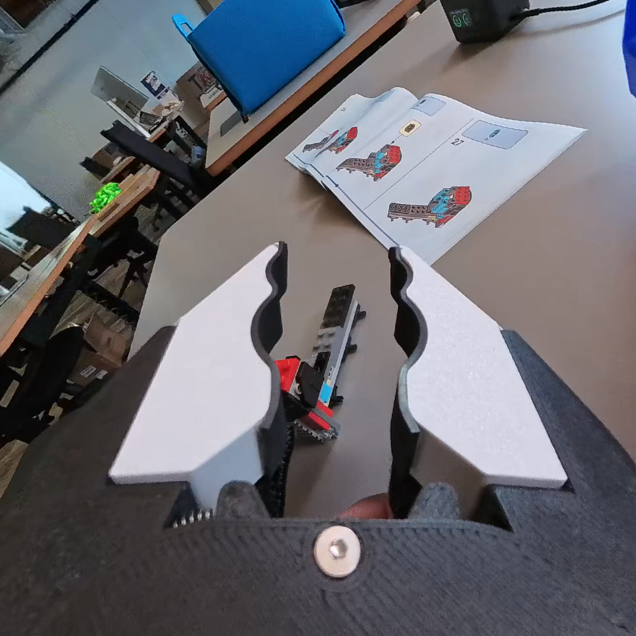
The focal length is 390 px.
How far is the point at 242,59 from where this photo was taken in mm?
1090

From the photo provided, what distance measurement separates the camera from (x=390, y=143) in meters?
0.323

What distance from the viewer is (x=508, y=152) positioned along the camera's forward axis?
24.5cm

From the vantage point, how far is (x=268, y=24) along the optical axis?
1044mm

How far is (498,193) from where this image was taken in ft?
0.753

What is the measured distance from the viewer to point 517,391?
7.8 centimetres

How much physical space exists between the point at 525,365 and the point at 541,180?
0.591 feet

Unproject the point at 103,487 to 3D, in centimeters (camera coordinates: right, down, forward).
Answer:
(-3.3, 2.5, 6.6)

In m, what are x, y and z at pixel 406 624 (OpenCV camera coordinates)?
(0.010, 0.034, 0.048)

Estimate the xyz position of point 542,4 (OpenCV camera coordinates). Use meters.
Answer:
(0.221, -0.309, 0.340)

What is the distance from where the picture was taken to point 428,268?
115 millimetres

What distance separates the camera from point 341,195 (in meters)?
0.326

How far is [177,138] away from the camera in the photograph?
4270 millimetres
